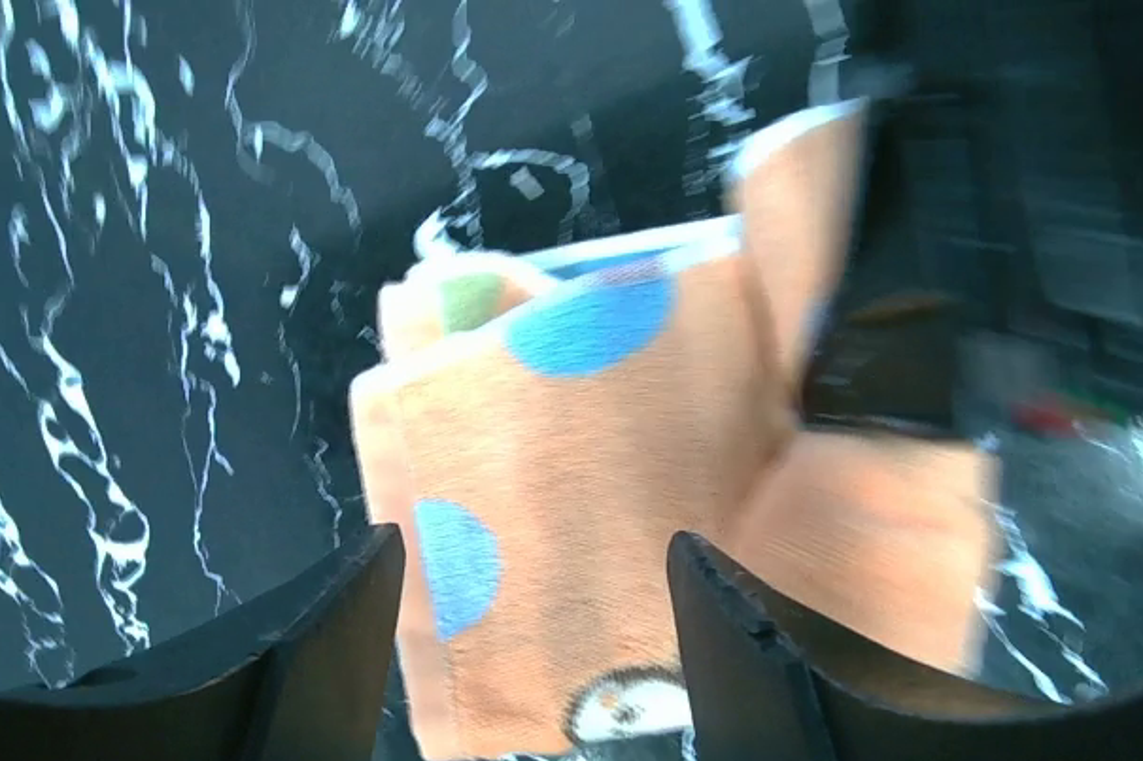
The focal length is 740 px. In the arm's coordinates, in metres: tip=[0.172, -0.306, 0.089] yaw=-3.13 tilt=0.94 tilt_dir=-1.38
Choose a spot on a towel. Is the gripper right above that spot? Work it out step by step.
Towel: at (548, 425)
Where the gripper would land: (582, 541)
Error right in the image ≈ -0.009 m
Error up in the image ≈ 0.031 m
Image right, in the arm's axes = (cos(yaw), sin(yaw)) = (cos(-3.13), sin(-3.13)) = (-1.000, -0.012)
Image up, in the arm's axes = (-sin(yaw), cos(yaw)) = (0.012, -1.000)
Move = error right · image right + error up · image up = -0.009 · (-1.000, -0.012) + 0.031 · (0.012, -1.000) = (0.009, -0.031) m
Goal = tip + move = (0.172, -0.306) + (0.009, -0.031) = (0.181, -0.337) m
Distance to move = √(0.009² + (-0.031)²) = 0.032 m
Lined up (within 0.02 m)? 0.032 ≥ 0.02, so no
